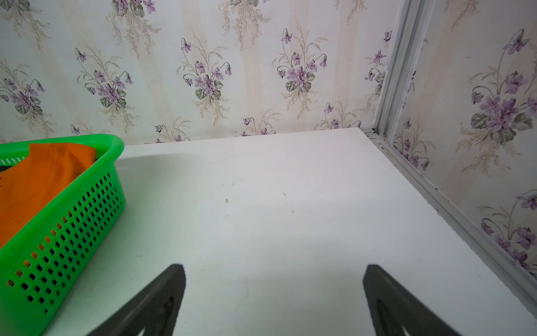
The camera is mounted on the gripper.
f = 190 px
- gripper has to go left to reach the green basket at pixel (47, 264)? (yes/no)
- Yes
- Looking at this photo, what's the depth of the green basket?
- 7.1 inches
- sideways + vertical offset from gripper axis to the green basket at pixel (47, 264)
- 8.4 inches to the left / 2.7 inches down
